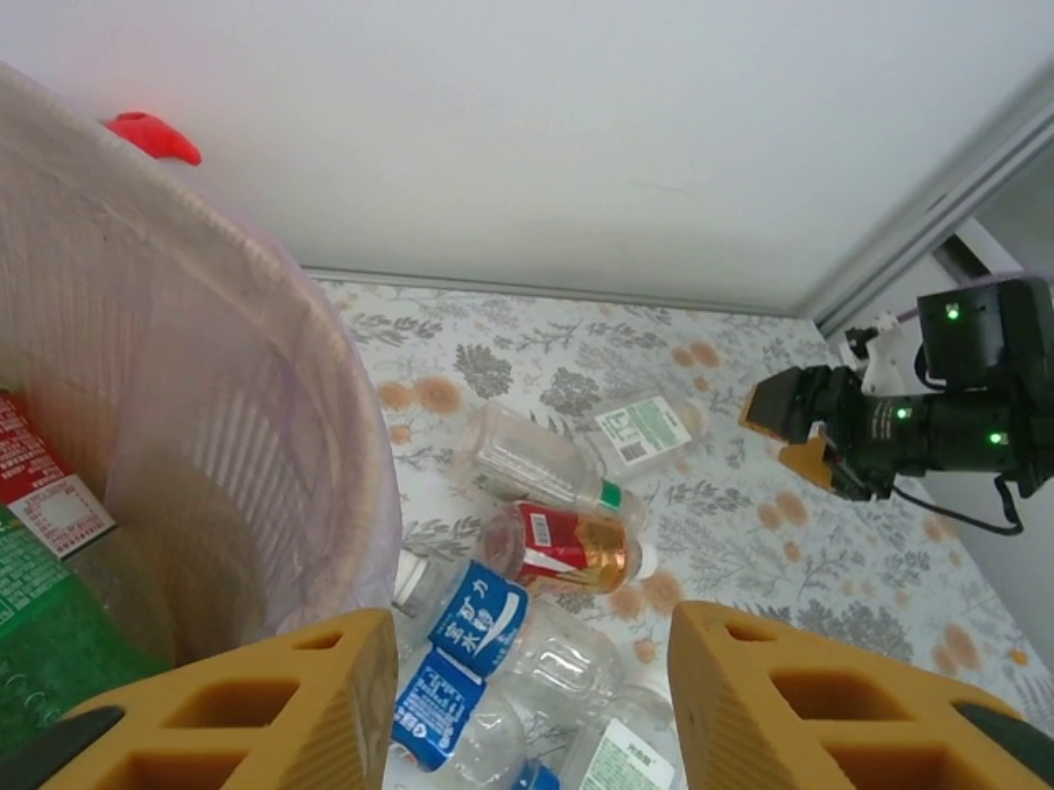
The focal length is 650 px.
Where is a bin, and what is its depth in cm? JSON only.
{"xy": [170, 329], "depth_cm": 20.1}
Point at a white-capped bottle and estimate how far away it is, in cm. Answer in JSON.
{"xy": [550, 662], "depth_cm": 43.0}
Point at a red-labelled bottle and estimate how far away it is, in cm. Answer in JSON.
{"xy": [550, 550], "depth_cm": 44.4}
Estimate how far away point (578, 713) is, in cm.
42.9
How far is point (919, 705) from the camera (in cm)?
6.2
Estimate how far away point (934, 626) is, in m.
0.66
